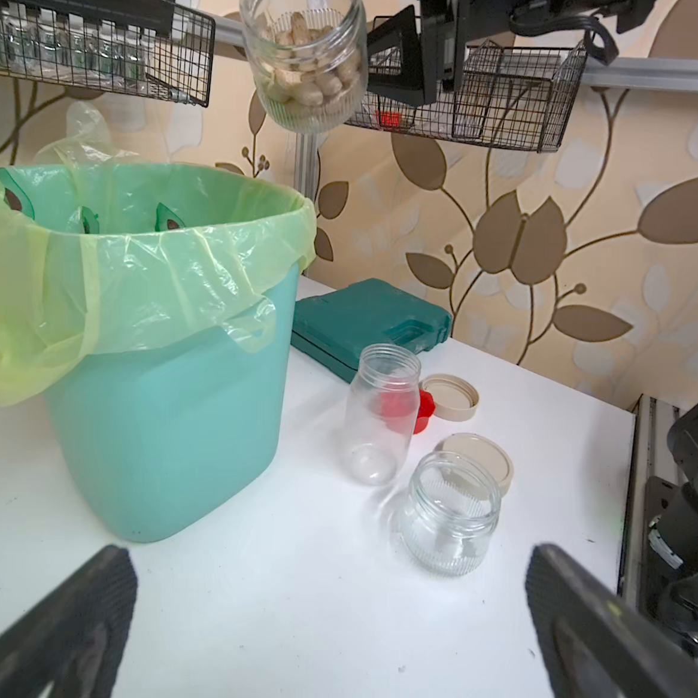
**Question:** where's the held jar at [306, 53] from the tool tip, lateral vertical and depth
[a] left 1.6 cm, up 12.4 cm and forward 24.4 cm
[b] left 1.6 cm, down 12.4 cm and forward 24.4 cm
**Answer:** a

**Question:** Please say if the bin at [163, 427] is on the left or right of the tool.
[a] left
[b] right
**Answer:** a

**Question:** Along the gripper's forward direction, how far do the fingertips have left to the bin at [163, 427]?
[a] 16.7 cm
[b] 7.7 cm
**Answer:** a

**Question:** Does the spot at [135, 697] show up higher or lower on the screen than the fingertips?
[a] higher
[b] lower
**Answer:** b

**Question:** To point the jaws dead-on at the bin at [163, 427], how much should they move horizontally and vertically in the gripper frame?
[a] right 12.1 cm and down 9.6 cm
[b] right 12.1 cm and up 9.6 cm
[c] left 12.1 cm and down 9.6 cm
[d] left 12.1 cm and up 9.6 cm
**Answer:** c

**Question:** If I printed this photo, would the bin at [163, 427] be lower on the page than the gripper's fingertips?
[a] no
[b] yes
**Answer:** a

